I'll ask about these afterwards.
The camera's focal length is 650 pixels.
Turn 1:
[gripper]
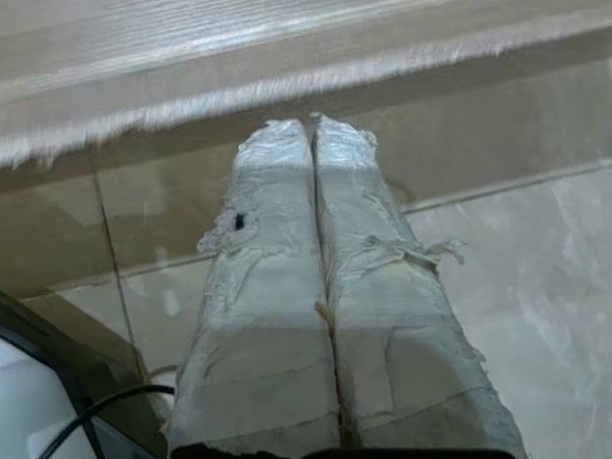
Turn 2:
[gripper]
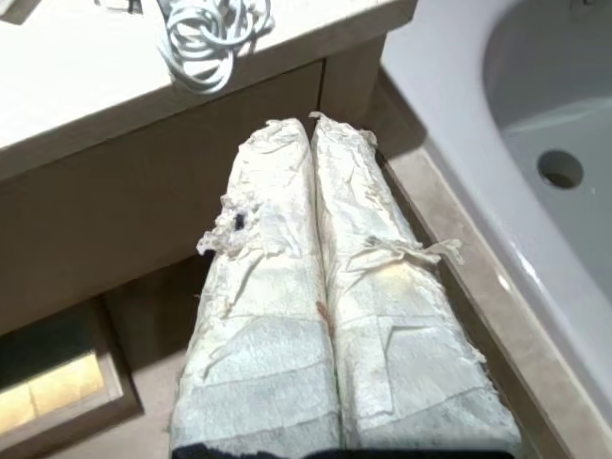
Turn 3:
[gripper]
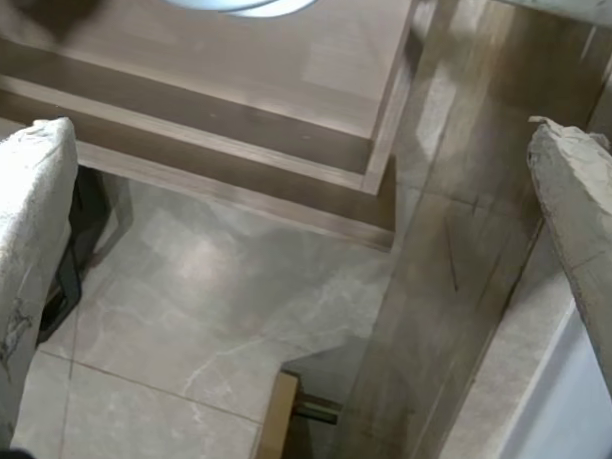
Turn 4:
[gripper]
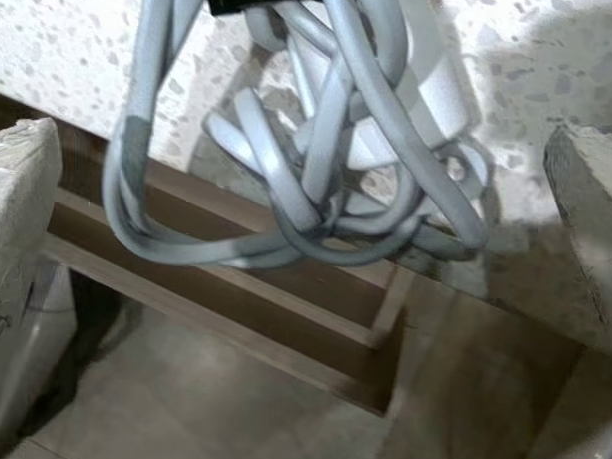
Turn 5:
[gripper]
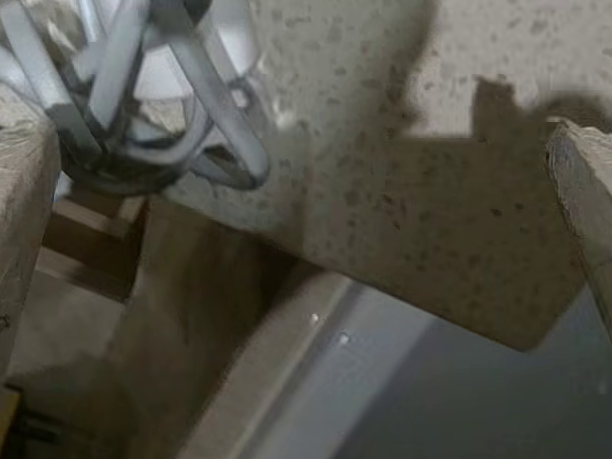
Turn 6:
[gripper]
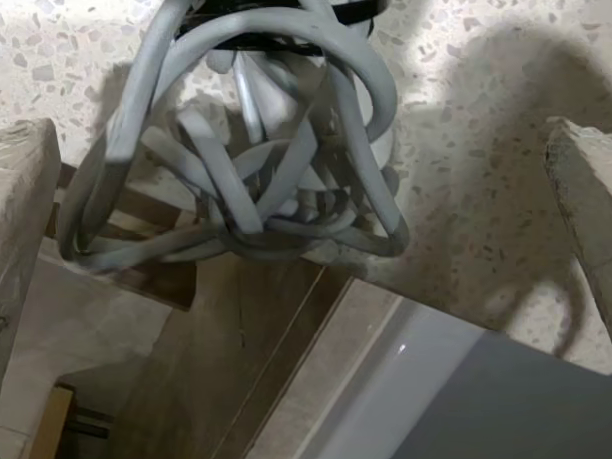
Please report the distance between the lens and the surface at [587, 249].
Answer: 10.7 centimeters.
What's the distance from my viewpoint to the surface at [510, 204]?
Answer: 22.3 centimeters.
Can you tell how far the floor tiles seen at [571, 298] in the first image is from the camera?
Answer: 68.7 centimeters.
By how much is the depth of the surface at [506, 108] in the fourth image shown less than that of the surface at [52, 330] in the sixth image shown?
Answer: 105.5 centimeters.
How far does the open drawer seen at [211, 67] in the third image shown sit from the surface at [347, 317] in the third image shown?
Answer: 64.7 centimeters.
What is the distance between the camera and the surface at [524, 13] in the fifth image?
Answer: 18.0 centimeters.
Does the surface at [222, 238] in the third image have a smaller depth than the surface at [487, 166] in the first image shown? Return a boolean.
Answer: False
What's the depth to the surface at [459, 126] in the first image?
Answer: 65.2 centimeters.
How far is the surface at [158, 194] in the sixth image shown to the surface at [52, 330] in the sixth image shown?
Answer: 113.8 centimeters.
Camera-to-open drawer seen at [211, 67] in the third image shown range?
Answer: 76.3 centimeters.
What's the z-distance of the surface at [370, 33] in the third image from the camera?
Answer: 71.2 centimeters.
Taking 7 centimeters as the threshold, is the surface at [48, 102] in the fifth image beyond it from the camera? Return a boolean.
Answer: True
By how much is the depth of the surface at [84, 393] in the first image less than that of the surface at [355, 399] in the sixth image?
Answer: 11.8 centimeters.
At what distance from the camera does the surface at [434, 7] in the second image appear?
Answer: 76.3 centimeters.
